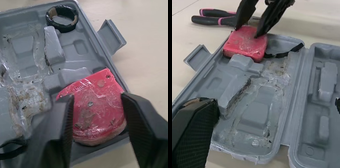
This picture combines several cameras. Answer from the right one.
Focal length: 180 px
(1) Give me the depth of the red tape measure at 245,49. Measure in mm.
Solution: Close to 263mm.
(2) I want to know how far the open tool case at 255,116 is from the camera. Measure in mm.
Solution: Its depth is about 192mm.
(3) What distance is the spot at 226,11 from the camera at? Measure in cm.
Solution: The camera is 38.3cm from the spot at 226,11.
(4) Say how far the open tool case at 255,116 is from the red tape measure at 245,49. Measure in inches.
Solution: Just about 4.4in.
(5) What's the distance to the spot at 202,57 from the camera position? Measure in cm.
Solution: 24.4cm.
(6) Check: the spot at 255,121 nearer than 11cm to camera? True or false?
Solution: false
